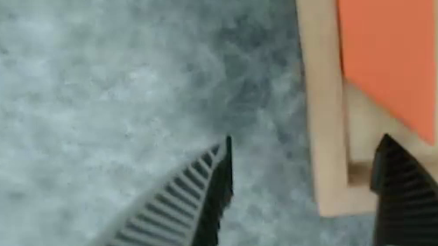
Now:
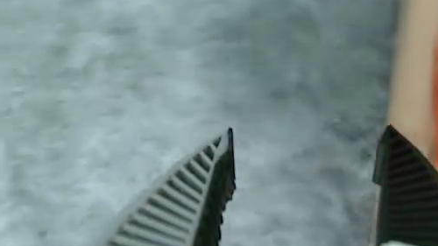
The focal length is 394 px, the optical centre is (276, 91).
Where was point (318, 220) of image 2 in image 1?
[246, 147]
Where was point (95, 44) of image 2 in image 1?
out of view
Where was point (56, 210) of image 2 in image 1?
out of view
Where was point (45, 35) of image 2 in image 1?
out of view
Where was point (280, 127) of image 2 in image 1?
[169, 51]
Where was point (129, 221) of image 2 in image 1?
on the gripper
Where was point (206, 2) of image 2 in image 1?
out of view
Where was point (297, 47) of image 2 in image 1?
out of view
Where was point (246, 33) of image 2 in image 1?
out of view
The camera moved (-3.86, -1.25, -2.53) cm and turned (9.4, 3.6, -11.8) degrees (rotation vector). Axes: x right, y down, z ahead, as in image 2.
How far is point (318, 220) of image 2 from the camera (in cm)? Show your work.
Same point in image 1: (246, 147)
Lens distortion: small
With the camera's turn undone = (246, 147) rotated by (-9.4, -3.6, 11.8) degrees = (201, 205)
Shift in x = 201 − 318 = -117 px
Pixels from centre = 201 − 276 = -75 px
Depth = (focal length × move right − pixels from centre × move ahead) ÷ shift = (394 × (-3.86) − (-75) × (-2.53)) ÷ (-117) = (-1520.84 − 189.75) ÷ (-117) = -1710.59 ÷ (-117) = 14.6 cm
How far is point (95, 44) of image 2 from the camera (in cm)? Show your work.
Same point in image 1: out of view, so can't triangulate
Estimated depth ≈ 13.2 cm
